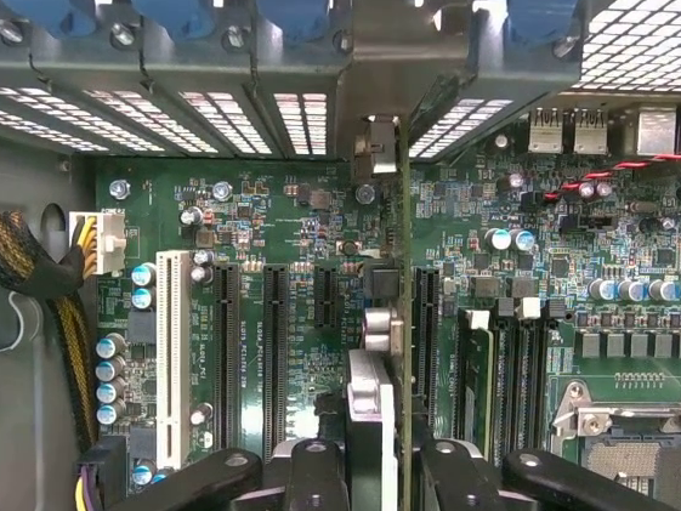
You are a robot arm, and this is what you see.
depth at the green motherboard near column 294, row 260: 20cm
depth at the surface at column 89, row 492: 17cm
the surface at column 17, row 489 distance to camera: 16cm
